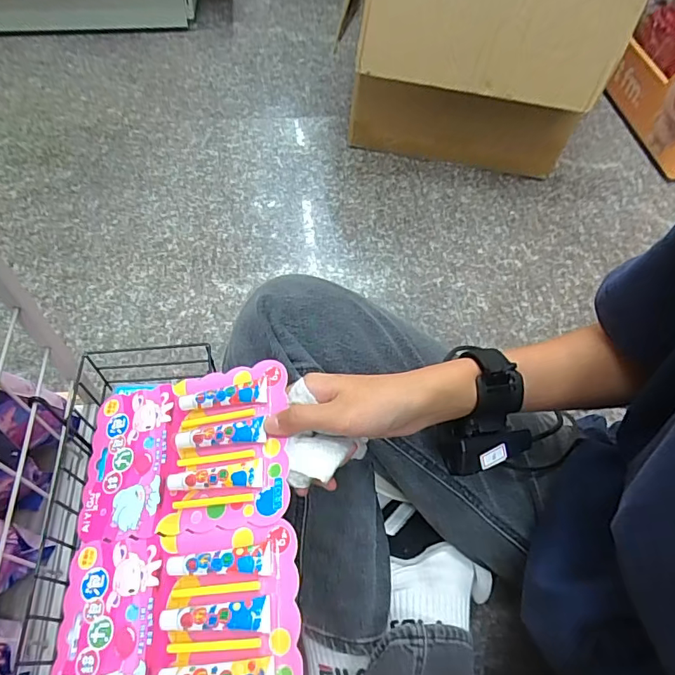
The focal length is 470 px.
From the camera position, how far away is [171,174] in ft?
2.934

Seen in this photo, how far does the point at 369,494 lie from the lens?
442mm

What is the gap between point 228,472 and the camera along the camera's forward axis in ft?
1.078

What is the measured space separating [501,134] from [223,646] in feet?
2.898

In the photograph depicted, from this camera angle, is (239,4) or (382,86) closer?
(382,86)

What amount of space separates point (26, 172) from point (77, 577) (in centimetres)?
82.6

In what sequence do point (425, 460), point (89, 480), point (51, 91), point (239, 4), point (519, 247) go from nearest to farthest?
point (89, 480)
point (425, 460)
point (519, 247)
point (51, 91)
point (239, 4)

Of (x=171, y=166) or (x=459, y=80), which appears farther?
(x=171, y=166)

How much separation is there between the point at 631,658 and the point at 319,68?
46.53 inches

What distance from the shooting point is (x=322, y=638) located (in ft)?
1.363

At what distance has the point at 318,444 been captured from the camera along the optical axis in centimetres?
33.8

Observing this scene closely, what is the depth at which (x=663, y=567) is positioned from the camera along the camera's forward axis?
10.59 inches

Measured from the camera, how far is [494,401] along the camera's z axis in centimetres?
36.8

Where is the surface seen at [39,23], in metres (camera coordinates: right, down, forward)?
(-0.718, -0.751, 1.132)

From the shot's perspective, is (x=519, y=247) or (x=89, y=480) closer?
(x=89, y=480)

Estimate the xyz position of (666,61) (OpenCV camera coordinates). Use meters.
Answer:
(0.601, -0.504, 0.991)

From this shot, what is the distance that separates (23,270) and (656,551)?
0.862 metres

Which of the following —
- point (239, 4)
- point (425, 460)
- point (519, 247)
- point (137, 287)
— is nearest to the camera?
point (425, 460)

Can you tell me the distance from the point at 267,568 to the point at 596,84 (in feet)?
2.566

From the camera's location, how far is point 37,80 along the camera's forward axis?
1.024 meters

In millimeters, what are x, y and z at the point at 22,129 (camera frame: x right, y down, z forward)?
(-634, -415, 924)

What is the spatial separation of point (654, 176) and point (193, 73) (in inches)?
37.81

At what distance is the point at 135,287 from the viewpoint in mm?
741
